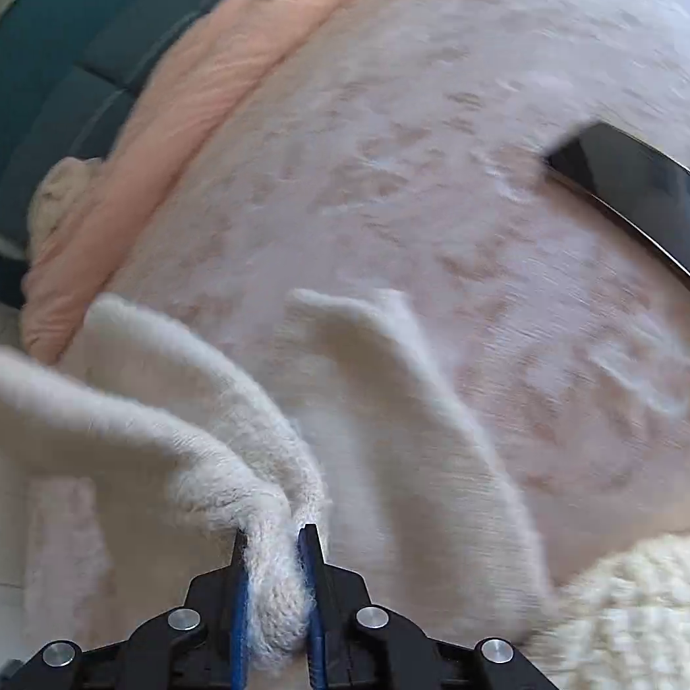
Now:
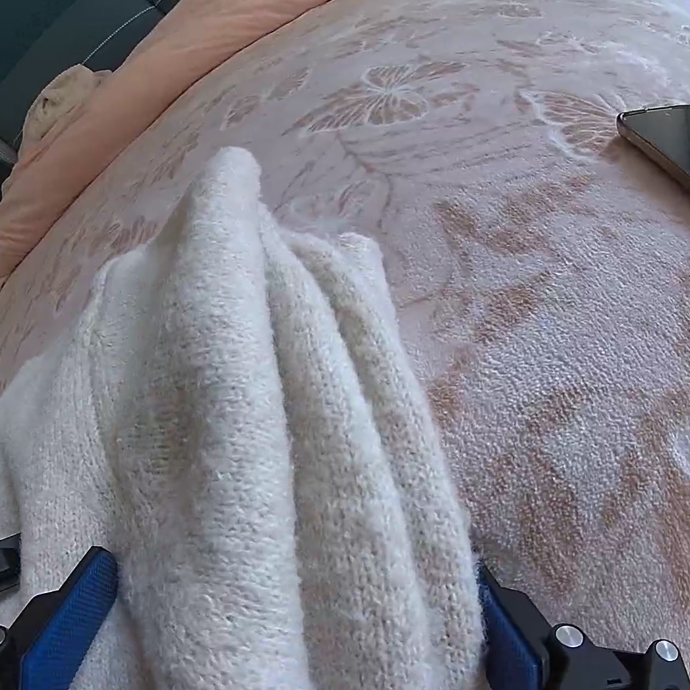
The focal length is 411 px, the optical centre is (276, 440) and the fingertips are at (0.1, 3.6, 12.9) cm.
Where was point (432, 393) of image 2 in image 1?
[463, 373]
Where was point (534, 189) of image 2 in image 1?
[495, 233]
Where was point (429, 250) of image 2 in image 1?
[441, 289]
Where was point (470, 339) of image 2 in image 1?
[475, 336]
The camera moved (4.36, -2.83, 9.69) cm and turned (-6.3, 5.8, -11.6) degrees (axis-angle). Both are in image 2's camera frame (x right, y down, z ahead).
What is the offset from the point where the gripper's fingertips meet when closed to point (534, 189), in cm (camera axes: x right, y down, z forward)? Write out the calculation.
Match in image 1: (495, 233)
Lens distortion: too large to triangulate
Estimated depth ≈ 11.5 cm
Right of the camera ≈ 10.2 cm
Down from the camera ≈ -9.9 cm
From the fingertips = (right, down, depth) − fingertips = (10.2, -9.9, 11.5) − (0.1, 3.6, 12.9) = (10.1, -13.5, -1.4) cm
Between the fingers? no
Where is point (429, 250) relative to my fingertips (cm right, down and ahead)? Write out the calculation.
Match in image 1: (441, 289)
Lens distortion: too large to triangulate
Estimated depth ≈ 13.6 cm
Right of the camera ≈ 5.8 cm
Down from the camera ≈ -7.2 cm
From the fingertips = (right, down, depth) − fingertips = (5.8, -7.2, 13.6) − (0.1, 3.6, 12.9) = (5.7, -10.8, 0.7) cm
Between the fingers? no
